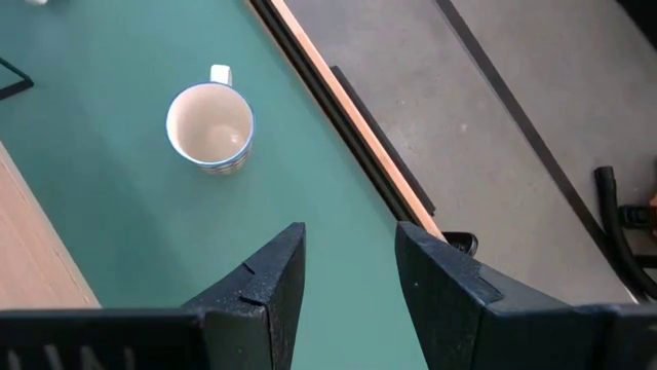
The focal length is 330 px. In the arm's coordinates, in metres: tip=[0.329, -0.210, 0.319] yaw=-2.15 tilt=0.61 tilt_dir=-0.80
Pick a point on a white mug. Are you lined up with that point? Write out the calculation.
White mug: at (210, 126)
Going straight down, the gripper lands at: (296, 259)
Offset right in the image ≈ -0.113 m
Offset up in the image ≈ 0.158 m
Image right, in the arm's axes = (cos(yaw), sin(yaw)) = (cos(-2.15), sin(-2.15)) = (-0.547, -0.837)
Image up, in the arm's axes = (-sin(yaw), cos(yaw)) = (0.837, -0.547)
Move = offset right × image right + offset up × image up = -0.113 × (-0.547, -0.837) + 0.158 × (0.837, -0.547) = (0.194, 0.008) m
Goal = tip + move = (0.329, -0.210) + (0.194, 0.008) = (0.523, -0.202) m
Length of the move = √(0.194² + 0.008²) = 0.194 m
Lined up (within 0.02 m)? 0.194 ≥ 0.02, so no
